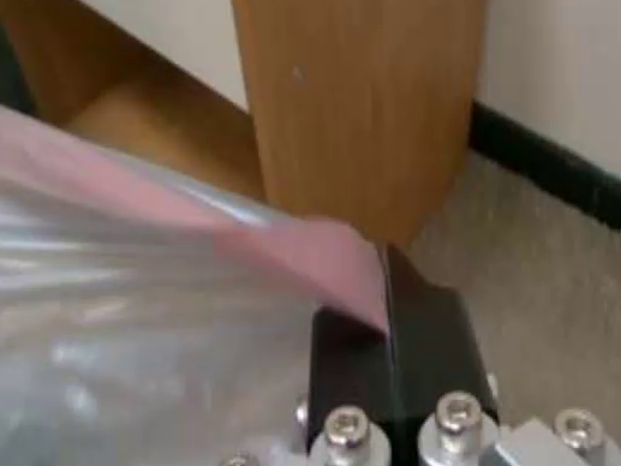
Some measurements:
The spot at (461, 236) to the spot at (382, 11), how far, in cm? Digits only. 28
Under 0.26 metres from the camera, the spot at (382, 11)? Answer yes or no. No.
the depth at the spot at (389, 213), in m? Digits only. 0.58
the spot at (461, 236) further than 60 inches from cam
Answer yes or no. No.
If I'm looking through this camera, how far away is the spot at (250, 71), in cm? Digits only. 35
